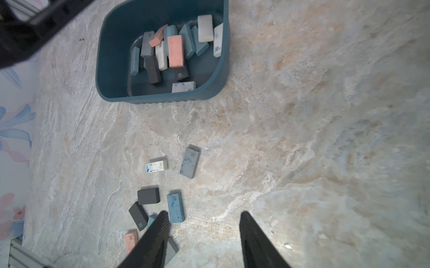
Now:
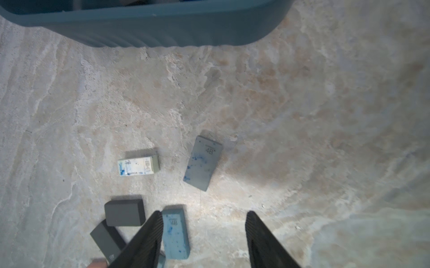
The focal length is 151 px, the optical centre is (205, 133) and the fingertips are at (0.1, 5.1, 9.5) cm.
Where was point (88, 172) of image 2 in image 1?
[129, 173]
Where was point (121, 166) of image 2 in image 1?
[147, 167]
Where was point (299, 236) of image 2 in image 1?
[245, 205]
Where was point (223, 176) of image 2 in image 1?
[201, 170]
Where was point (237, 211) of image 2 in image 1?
[210, 191]
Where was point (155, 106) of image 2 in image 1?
[166, 132]
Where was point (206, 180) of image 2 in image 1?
[192, 172]
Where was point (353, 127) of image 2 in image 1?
[266, 137]
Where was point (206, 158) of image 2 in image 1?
[191, 159]
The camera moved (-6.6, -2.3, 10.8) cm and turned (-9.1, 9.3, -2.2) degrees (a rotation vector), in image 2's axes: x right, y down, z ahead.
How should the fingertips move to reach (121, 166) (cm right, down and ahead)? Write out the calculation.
In image 1: (147, 167)
Lens distortion: small, but non-square pixels can throw off triangulation
Depth ~ 15.9 cm
Right of the camera ~ -8.8 cm
Down from the camera ~ 3.2 cm
Offset = (right, down, depth) - fingertips = (-8.8, 3.2, 15.9) - (0.1, 5.1, 9.5) = (-8.9, -1.9, 6.4) cm
If I closed now, would that point be between the fingertips? no
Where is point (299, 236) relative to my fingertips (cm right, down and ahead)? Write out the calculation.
In image 1: (245, 205)
Lens distortion: small
With the camera's turn undone = (245, 205) rotated by (9.1, -9.3, 2.2) degrees = (216, 177)
Shift in x = 216 - 299 = -83 px
Pixels from centre = 216 - 205 = 11 px
Depth = (focal length * move right - pixels from centre * move ahead) / shift = (151 * (-6.6) - 11 * 10.8) / (-83) = (-996.6 - 118.8) / (-83) = -1115.4 / (-83) = 13.4 cm
Right of the camera ~ 8.3 cm
Down from the camera ~ 8.5 cm
Offset = (right, down, depth) - fingertips = (8.3, 8.5, 13.4) - (0.1, 5.1, 9.5) = (8.2, 3.4, 3.9) cm
If I closed now, would that point be between the fingertips? no
